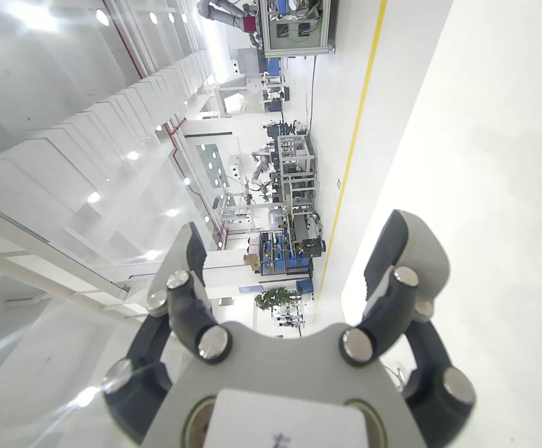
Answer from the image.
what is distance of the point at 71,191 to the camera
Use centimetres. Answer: I'd say 257.2 centimetres.
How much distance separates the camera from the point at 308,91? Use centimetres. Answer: Approximately 412.0 centimetres.
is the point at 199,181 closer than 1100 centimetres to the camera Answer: yep
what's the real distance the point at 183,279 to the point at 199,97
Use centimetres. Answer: I'd say 800.4 centimetres.
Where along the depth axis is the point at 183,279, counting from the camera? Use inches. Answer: It's about 3.1 inches away.
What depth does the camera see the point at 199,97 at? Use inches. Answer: 253.4 inches from the camera.
